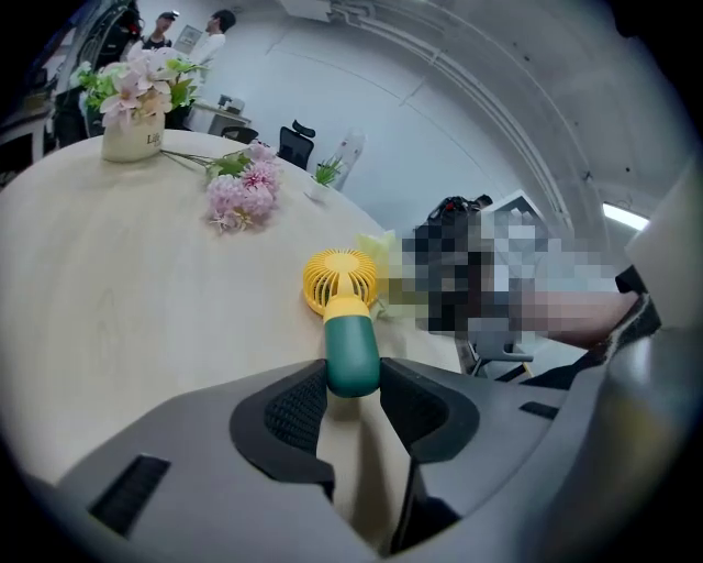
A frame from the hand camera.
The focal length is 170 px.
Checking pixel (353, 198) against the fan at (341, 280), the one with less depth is the fan at (341, 280).
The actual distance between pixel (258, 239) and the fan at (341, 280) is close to 14 centimeters.
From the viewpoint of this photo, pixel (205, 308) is 10 centimeters away.
